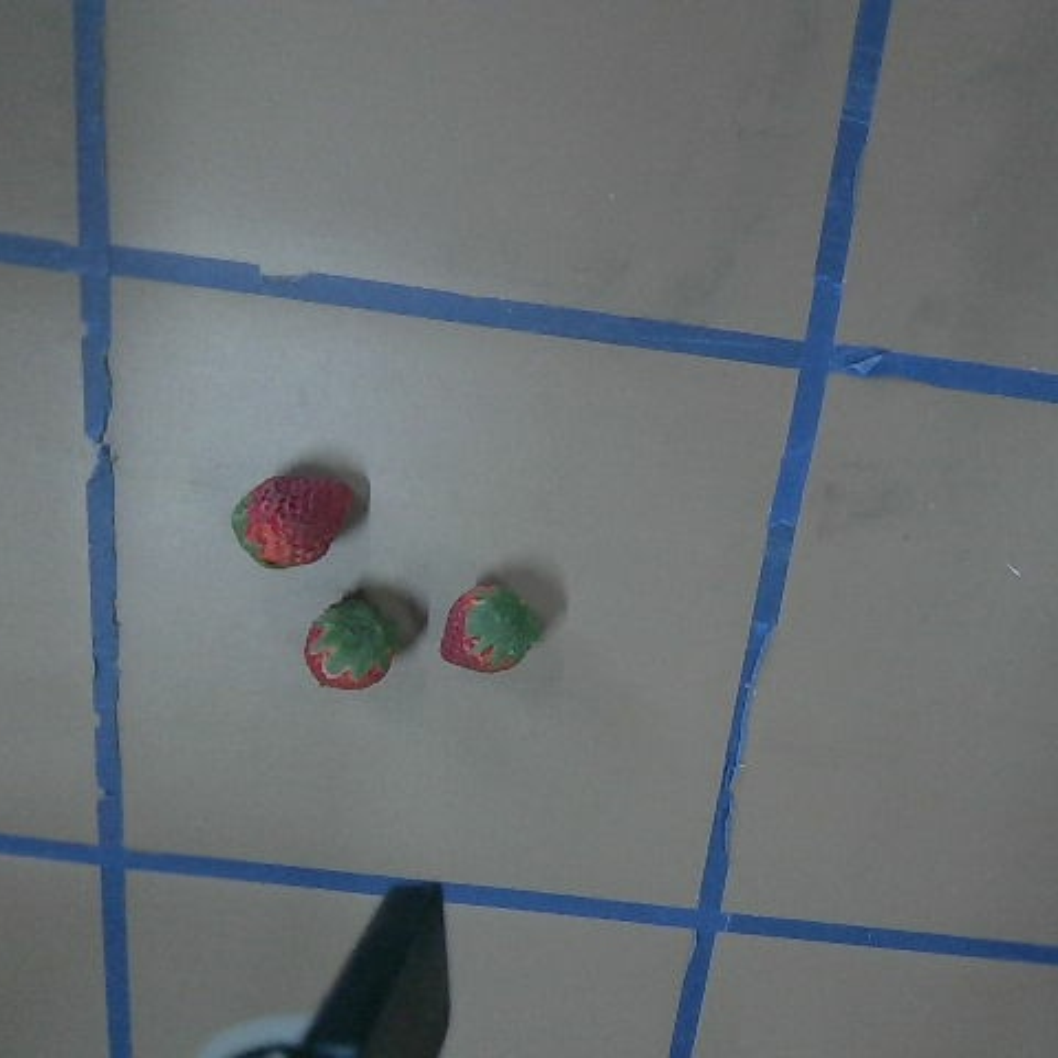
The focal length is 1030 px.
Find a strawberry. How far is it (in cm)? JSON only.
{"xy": [490, 627], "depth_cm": 35.1}
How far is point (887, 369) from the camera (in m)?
0.352
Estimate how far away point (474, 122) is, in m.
0.325
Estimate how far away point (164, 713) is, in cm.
39.0
